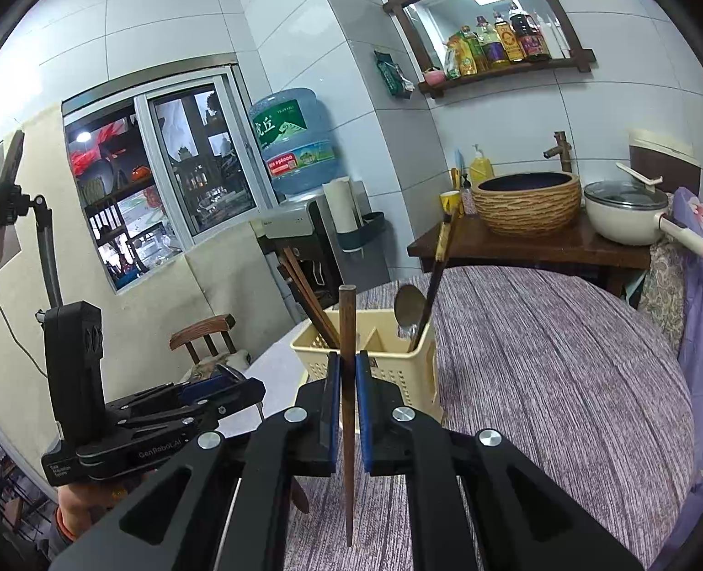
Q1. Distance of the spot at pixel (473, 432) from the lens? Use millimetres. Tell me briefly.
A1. The spot at pixel (473, 432) sits 276 mm from the camera.

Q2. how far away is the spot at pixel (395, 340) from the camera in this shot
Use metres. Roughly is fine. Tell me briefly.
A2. The spot at pixel (395, 340) sits 0.30 m from the camera.

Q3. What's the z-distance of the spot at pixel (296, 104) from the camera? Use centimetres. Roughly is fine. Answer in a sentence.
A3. Along the camera's viewing axis, the spot at pixel (296, 104) is 79 cm out.

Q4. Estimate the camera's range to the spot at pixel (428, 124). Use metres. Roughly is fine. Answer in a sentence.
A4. In camera coordinates, the spot at pixel (428, 124) has a depth of 1.02 m.

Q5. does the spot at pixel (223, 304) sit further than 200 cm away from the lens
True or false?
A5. false

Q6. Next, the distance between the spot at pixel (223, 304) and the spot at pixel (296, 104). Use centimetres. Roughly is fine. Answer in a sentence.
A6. The estimated distance from the spot at pixel (296, 104) to the spot at pixel (223, 304) is 78 cm.

